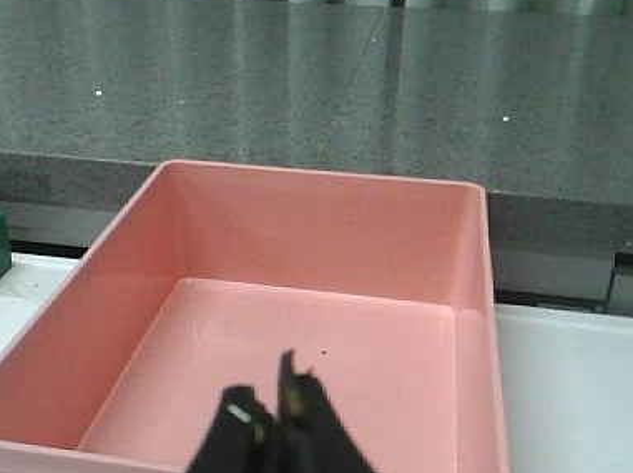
[request] Tell me how far into the scene the point at x=42, y=407 sits, measured from the camera. [mm] Answer in JSON.
[reply] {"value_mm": 429}
[request] Tell me how far into the scene the point at x=260, y=351 sits, measured from the camera. [mm] Answer in JSON.
[reply] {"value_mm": 565}
[request] Tell me how far into the scene the point at x=108, y=417 sits, measured from the camera. [mm] Answer in JSON.
[reply] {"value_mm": 496}
[request] Tell me how far into the scene the point at x=479, y=448 sits, measured from the camera. [mm] Answer in JSON.
[reply] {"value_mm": 400}
[request] Tell me how far into the scene the point at x=472, y=180 sits, measured from the camera. [mm] Answer in JSON.
[reply] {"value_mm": 618}
[request] Tell me how far into the scene the point at x=60, y=261 sits, measured from the camera. [mm] Answer in JSON.
[reply] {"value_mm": 675}
[request] Estimate how far from the lens the point at x=32, y=324 is. [mm] Answer in JSON.
[reply] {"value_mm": 413}
[request] what is distance between the point at x=60, y=261 and the point at x=108, y=417
[mm] Answer in JSON.
[reply] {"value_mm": 218}
